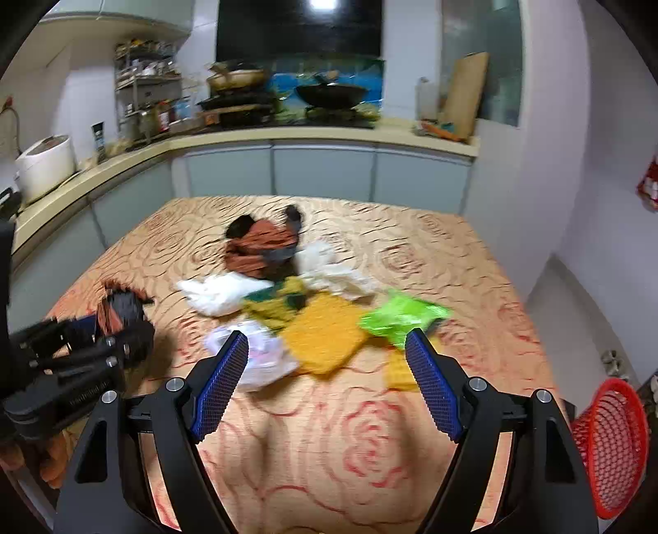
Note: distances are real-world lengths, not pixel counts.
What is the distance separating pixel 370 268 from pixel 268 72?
3.581ft

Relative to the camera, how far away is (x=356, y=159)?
82.2cm

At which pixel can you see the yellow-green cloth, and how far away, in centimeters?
(273, 312), 21.1 centimeters

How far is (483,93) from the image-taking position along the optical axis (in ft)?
2.07

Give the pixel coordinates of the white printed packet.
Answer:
(258, 357)

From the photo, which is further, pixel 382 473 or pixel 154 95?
pixel 154 95

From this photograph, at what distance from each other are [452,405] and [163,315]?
0.894ft

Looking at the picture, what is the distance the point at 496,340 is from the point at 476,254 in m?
0.17

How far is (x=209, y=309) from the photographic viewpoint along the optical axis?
222 millimetres

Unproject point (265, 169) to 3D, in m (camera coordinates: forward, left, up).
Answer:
(0.849, 0.221, 0.362)

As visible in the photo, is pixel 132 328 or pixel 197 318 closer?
pixel 132 328

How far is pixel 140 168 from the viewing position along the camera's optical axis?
2.098 feet

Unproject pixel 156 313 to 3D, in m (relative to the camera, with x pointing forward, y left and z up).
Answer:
(0.231, 0.188, -0.048)

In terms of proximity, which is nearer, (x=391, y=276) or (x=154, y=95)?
(x=391, y=276)

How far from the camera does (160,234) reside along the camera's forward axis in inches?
14.63

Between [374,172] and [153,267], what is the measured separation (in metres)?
0.77

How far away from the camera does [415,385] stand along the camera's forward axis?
173 millimetres

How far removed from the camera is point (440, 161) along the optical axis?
800 millimetres

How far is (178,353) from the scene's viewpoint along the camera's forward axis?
194mm
